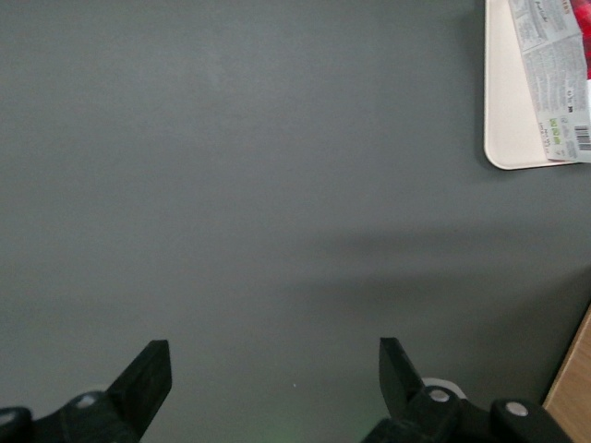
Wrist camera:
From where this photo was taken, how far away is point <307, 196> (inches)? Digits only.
19.7
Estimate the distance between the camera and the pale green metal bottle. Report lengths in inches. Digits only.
Pale green metal bottle not visible.
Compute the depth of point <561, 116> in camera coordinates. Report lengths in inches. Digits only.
17.6
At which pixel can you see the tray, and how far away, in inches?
<503, 111>, 18.3 in
